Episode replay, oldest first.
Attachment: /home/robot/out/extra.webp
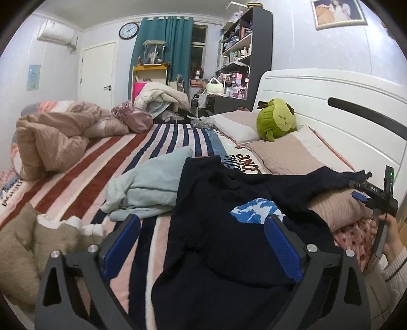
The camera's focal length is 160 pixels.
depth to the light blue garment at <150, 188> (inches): 14.6
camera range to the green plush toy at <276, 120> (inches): 28.6
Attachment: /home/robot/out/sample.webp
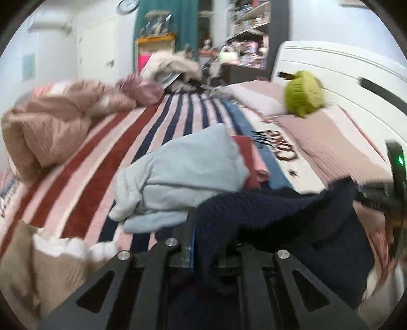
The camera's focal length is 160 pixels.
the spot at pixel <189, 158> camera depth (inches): 11.3
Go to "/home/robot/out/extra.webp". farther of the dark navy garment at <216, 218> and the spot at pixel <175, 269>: dark navy garment at <216, 218>
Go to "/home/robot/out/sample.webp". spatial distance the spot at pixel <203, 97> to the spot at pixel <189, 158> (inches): 36.5
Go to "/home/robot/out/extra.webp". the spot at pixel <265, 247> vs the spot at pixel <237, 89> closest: spot at pixel <265, 247>
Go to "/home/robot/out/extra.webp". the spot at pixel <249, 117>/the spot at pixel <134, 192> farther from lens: spot at pixel <249, 117>
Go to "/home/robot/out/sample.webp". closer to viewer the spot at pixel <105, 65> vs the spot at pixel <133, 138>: spot at pixel <133, 138>
